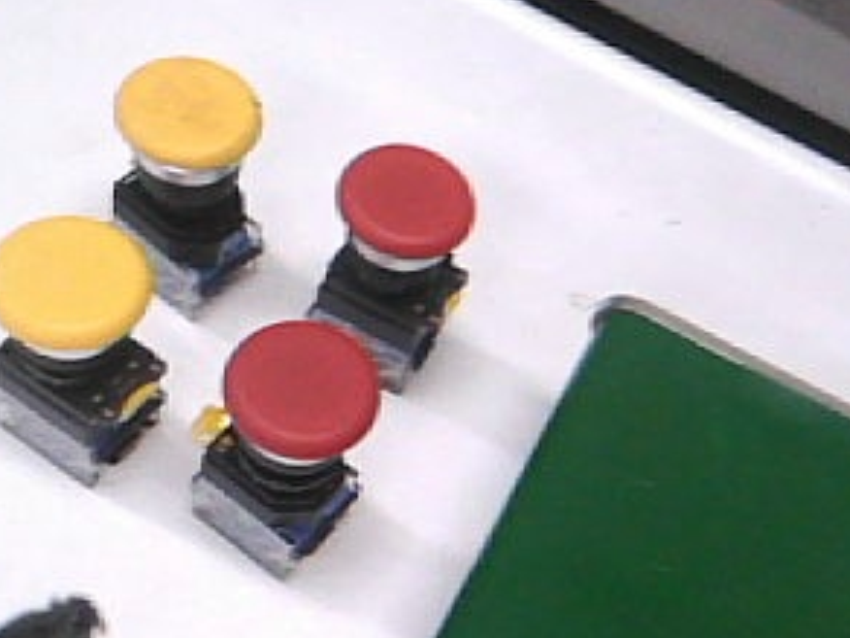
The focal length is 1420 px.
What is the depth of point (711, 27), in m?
0.528
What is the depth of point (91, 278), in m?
0.346
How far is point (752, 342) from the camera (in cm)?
48.4
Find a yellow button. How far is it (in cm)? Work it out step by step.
Position in the image: (187, 112)
Endpoints: (114, 115), (260, 115)
Apparent size = 260 - 114 = 146 px
Real size ≈ 3.7 cm
Depth = focal length · real size / apparent size = 1420 · 3.7 / 146 = 36.0 cm
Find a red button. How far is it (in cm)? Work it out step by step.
Position in the image: (298, 380)
Endpoints: (225, 390), (379, 390)
Apparent size = 379 - 225 = 154 px
Real size ≈ 3.6 cm
Depth = focal length · real size / apparent size = 1420 · 3.6 / 154 = 33.2 cm
